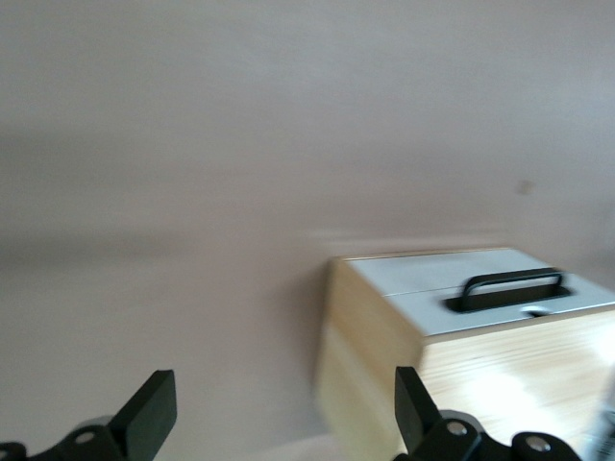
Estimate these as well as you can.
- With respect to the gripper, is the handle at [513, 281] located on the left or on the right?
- Hmm, right.
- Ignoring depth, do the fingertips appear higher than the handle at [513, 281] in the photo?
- Nope.
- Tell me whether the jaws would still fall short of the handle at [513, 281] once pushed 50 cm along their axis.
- nope
